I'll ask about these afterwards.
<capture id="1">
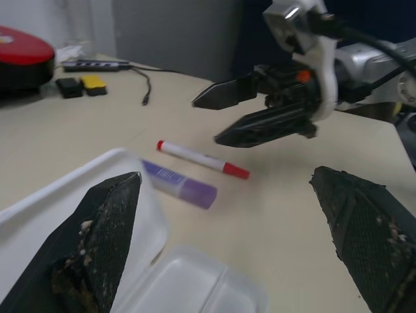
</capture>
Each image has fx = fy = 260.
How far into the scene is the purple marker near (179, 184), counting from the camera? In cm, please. ~27.1cm
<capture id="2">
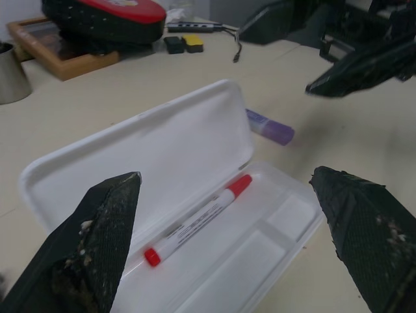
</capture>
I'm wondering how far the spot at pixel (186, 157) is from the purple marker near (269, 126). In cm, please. ~14.3cm
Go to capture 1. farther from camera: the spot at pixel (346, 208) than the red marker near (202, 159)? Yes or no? no
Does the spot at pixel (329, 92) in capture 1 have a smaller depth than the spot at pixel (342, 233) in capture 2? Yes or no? no
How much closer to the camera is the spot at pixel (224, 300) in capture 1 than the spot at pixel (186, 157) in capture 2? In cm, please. 3.9cm
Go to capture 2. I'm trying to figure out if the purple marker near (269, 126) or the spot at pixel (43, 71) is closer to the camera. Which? the purple marker near (269, 126)
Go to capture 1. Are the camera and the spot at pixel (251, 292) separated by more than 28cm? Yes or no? no
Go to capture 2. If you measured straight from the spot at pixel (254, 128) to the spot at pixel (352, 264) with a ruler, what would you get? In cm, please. ~26.9cm
